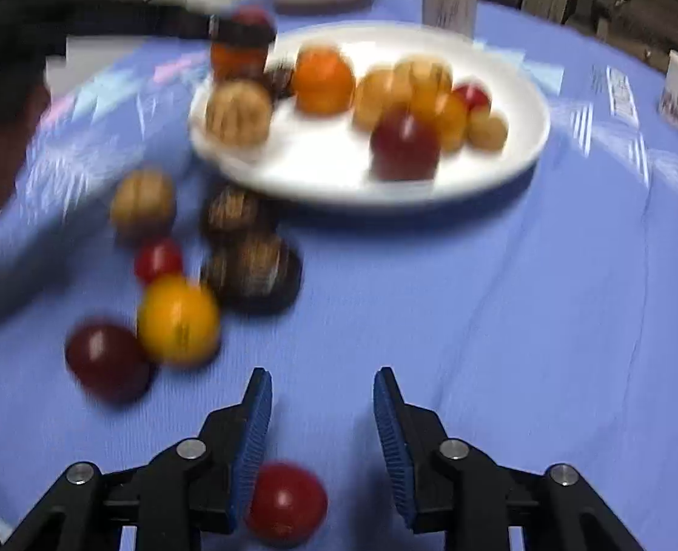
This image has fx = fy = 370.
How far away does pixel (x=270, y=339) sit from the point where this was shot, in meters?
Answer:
0.166 m
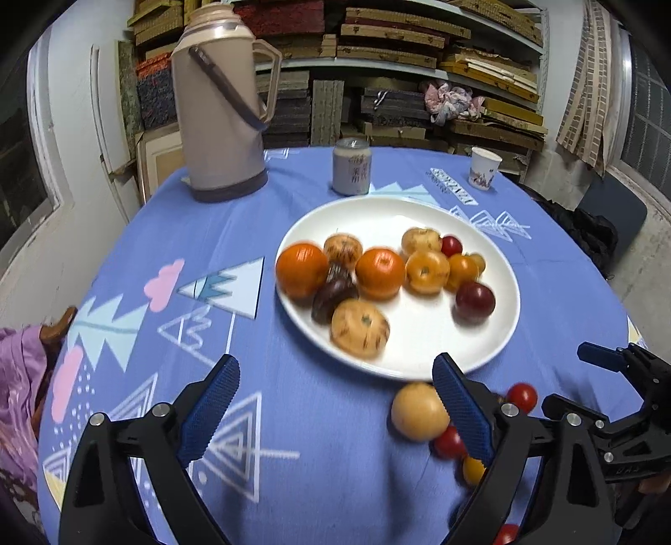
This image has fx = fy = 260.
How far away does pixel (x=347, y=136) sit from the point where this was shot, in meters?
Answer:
1.253 m
